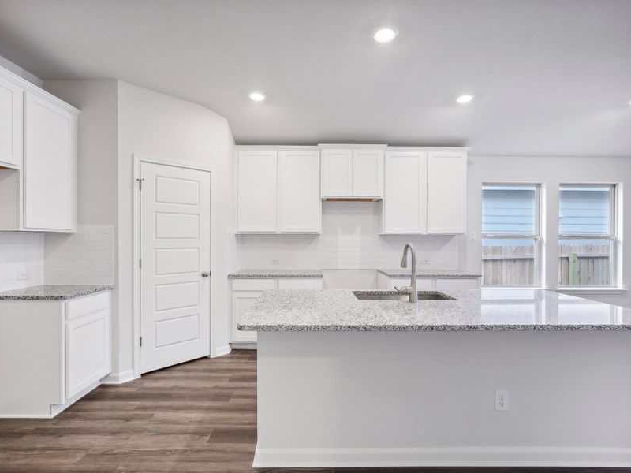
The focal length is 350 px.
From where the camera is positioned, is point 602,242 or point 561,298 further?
point 602,242

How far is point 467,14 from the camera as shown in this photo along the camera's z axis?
2110mm

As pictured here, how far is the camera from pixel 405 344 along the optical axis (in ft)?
6.30

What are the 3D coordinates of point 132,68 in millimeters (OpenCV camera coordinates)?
(-1489, -1366, 2795)

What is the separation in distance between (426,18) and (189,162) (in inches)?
94.6

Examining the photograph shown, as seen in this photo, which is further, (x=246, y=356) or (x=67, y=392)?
(x=246, y=356)

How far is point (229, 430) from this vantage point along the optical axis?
7.49 ft

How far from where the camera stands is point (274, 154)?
13.7 ft

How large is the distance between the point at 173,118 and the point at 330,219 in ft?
7.16

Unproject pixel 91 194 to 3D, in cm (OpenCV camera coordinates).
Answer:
(-197, -37, 302)

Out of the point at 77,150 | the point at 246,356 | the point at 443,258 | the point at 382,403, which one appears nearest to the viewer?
the point at 382,403

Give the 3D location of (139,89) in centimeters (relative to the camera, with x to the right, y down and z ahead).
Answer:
(-160, -133, 312)

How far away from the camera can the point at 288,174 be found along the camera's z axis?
4181mm

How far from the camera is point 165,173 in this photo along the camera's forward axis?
10.7ft

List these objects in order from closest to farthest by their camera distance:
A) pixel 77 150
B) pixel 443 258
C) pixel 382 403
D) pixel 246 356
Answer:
pixel 382 403 < pixel 77 150 < pixel 246 356 < pixel 443 258

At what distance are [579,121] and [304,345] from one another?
3.88m

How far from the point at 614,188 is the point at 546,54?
3.44 metres

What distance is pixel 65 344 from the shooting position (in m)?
2.45

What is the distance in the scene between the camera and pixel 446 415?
75.6 inches

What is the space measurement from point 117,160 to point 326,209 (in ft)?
7.99

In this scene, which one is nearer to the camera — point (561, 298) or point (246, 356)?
point (561, 298)

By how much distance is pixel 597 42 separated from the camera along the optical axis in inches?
93.8

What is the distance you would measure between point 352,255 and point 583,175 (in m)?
3.32
